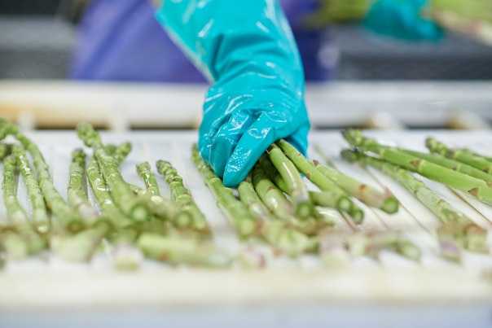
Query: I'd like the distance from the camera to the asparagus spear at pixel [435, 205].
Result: I'd say 82.4 cm.
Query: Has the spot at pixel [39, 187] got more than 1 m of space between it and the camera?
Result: No.
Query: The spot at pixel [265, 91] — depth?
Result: That's 88.0 cm.
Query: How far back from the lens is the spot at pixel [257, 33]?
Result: Somewhere near 92.8 cm.
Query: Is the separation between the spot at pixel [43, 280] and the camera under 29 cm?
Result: No.
